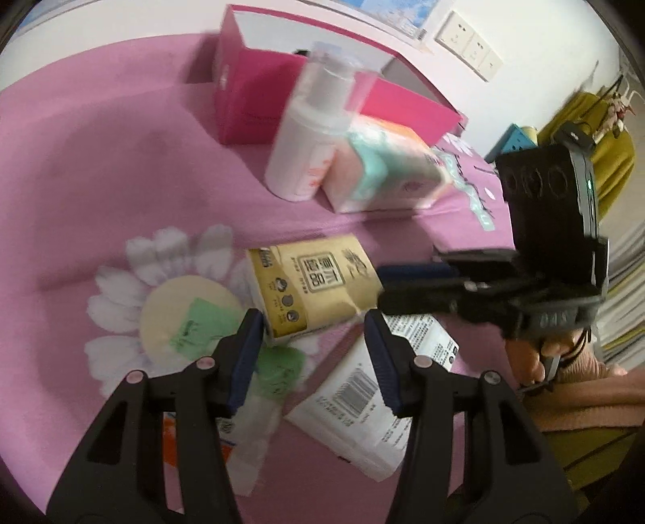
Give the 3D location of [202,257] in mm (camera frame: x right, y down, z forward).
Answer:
(-66, 2, 139)

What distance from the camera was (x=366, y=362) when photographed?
13.5cm

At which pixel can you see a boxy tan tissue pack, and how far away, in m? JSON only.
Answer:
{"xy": [315, 286], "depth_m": 0.125}

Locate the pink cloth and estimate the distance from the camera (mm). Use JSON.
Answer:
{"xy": [121, 169], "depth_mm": 142}

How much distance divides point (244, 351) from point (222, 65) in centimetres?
24.6

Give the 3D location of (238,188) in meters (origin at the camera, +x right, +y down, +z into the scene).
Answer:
(-0.055, -0.048, 0.175)

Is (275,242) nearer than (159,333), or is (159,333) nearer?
(159,333)

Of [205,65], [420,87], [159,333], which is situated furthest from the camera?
[420,87]

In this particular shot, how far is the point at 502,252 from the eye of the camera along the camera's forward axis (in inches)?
6.16

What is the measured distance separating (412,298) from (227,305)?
9.9 centimetres

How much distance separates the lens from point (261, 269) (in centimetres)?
12.2

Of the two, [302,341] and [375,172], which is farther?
[375,172]

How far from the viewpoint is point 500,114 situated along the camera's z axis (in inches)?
21.22

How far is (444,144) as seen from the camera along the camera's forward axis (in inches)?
16.19

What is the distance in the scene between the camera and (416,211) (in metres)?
0.239

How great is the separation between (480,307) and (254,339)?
104mm

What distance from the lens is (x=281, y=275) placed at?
12.3cm

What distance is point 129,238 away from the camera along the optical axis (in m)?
0.123
